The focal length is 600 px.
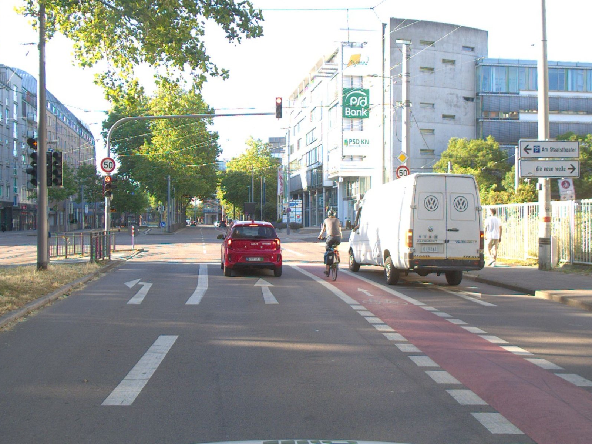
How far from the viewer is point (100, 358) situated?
6522 millimetres

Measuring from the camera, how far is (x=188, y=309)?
10.1 metres

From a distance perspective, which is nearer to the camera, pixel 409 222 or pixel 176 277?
pixel 409 222

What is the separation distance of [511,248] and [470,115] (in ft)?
197

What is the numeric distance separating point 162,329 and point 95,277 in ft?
25.8

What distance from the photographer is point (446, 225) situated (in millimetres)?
13938

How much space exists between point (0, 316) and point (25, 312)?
2.67 feet

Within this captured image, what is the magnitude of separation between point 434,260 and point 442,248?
1.15 ft

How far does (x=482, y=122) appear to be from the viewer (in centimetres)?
7784

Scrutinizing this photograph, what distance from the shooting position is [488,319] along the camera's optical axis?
9.87m

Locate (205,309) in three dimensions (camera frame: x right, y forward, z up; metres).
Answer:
(-1.56, 10.22, -1.43)

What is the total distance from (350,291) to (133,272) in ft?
23.4

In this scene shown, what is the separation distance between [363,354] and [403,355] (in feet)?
1.51

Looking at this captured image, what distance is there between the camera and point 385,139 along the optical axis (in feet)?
251

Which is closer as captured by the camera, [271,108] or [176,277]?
[176,277]

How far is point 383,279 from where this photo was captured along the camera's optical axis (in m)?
16.1

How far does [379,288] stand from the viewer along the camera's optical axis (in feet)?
46.5

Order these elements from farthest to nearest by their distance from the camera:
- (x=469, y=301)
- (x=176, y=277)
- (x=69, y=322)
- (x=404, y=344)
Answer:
(x=176, y=277)
(x=469, y=301)
(x=69, y=322)
(x=404, y=344)

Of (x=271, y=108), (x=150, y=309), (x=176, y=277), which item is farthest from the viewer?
(x=271, y=108)

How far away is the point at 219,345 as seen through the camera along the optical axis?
7.40 m

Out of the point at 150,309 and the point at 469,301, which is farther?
the point at 469,301

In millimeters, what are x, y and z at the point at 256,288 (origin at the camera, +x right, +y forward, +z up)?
(-884, 13481, -1437)

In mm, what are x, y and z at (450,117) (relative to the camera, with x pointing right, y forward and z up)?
(20007, 78106, 12910)
